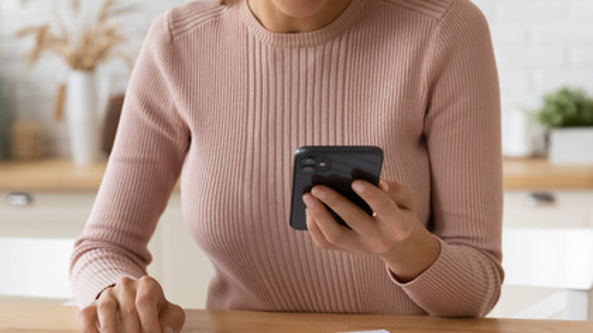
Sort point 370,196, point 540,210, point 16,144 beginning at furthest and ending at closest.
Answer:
point 16,144
point 540,210
point 370,196

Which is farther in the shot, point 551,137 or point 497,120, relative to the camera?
point 551,137

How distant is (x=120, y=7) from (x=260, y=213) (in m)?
2.34

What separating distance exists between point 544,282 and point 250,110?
1.75 feet

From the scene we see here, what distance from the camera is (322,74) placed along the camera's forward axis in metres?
1.64

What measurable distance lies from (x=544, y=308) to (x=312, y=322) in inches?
18.5

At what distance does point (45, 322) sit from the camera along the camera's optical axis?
1413mm

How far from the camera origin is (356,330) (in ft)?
4.33

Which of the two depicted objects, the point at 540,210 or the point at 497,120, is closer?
the point at 497,120

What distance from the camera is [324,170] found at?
117 cm

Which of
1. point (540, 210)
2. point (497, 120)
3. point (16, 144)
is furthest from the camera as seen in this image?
point (16, 144)

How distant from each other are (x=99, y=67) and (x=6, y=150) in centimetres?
48

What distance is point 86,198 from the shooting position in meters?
3.20

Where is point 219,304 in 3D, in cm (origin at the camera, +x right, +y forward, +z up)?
(-12, 169, -22)

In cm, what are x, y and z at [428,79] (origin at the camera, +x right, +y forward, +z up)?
(19, 155, 13)

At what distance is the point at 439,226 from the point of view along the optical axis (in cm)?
156

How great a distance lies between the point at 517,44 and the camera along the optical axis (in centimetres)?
352

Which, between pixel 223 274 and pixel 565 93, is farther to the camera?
pixel 565 93

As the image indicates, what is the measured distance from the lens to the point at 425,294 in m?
1.39

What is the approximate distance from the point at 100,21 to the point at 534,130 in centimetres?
150

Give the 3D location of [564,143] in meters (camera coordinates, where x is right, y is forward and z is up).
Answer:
(0.81, 3.25, 0.07)

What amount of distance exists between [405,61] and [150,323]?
0.59 metres

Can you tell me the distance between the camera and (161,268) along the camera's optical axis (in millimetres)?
3165
